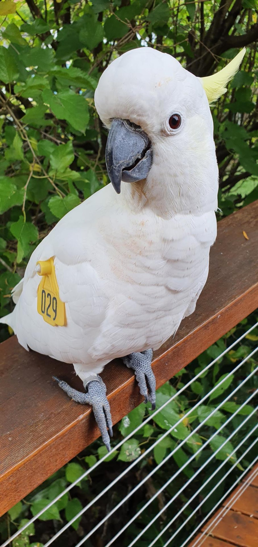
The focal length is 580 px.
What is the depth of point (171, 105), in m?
0.44
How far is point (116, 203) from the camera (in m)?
0.51
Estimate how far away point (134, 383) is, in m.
0.61
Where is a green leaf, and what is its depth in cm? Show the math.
Position in the image: (23, 236)
Edge pixels: (21, 261), (22, 216)
Span in the image = sqrt((22 - 21)^2 + (261 - 216)^2) = 45 px
Actual span ≈ 4.9 cm
Depth = focal length * actual span / span in the image = 580 * 4.9 / 45 = 63.2 cm
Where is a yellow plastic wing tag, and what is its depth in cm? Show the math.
Position in the image: (50, 295)
Edge pixels: (44, 260), (55, 325)
Span in the image = sqrt((55 - 44)^2 + (325 - 260)^2) = 66 px
Actual span ≈ 6.2 cm
Depth = focal length * actual span / span in the image = 580 * 6.2 / 66 = 54.5 cm
